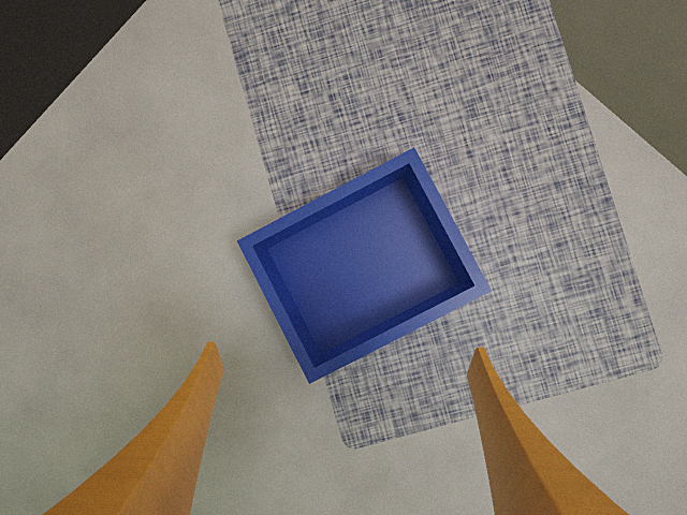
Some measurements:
How much left-right adjustment before the fingers are lined up with the tray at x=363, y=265? Report lengths in centimetres. Use a full sentence.

I need to move sideways to line up with the tray, and the move is 1.1 centimetres to the right.

is the gripper right of the point at x=473, y=500
(Y/N)

N

For the next grasp on the point at x=651, y=293, shift left or shift right? Use a full sentence.

To line up with the point at x=651, y=293, the gripper must shift right.

The point at x=100, y=253, relative to the gripper: left side or right side? Use a full sentence.

To center on the point at x=100, y=253, the arm must translate left.

